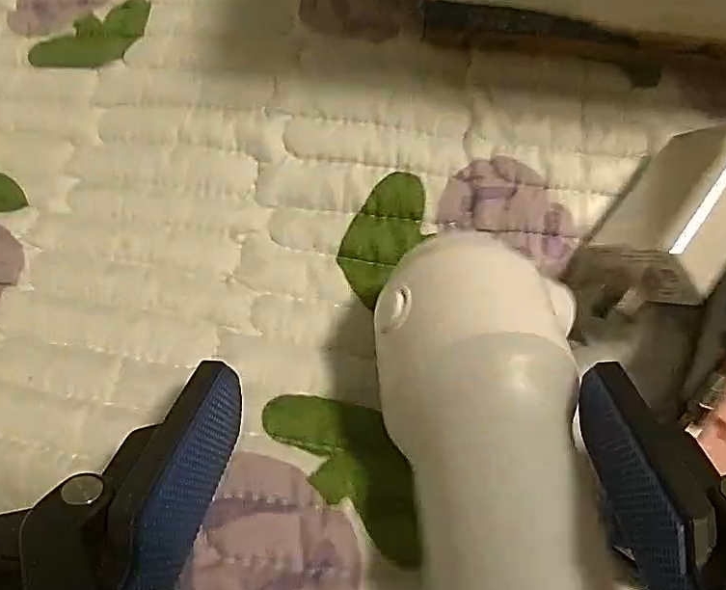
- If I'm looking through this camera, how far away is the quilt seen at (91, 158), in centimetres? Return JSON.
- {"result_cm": 16.2}
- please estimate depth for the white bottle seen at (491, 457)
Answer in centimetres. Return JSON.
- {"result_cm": 10.1}
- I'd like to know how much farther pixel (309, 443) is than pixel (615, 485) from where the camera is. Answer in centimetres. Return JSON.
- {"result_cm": 3.6}
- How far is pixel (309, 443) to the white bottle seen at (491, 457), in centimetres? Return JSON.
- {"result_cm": 4.3}
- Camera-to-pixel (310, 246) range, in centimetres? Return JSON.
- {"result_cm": 15.5}
